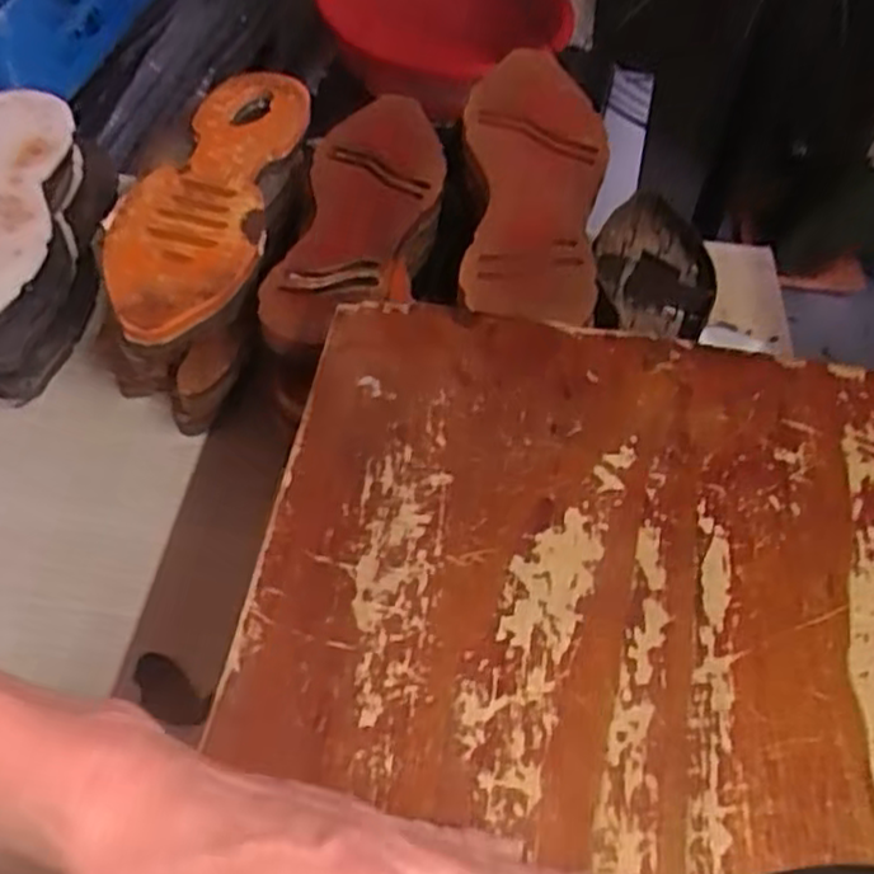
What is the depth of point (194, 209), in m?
0.641
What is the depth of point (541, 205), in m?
0.647
